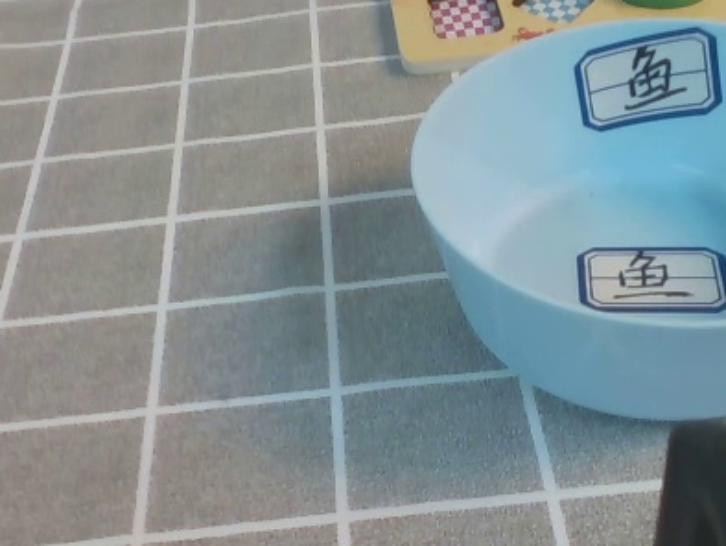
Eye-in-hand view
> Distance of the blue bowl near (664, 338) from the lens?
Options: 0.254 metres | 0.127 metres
0.254 metres
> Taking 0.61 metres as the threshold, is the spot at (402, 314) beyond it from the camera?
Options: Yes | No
No
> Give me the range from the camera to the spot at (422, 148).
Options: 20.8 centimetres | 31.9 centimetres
31.9 centimetres
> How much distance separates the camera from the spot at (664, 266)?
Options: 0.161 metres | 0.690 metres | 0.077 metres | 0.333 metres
0.333 metres
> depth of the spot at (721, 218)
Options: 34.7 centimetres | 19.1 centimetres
34.7 centimetres
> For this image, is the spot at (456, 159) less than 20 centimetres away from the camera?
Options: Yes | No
No
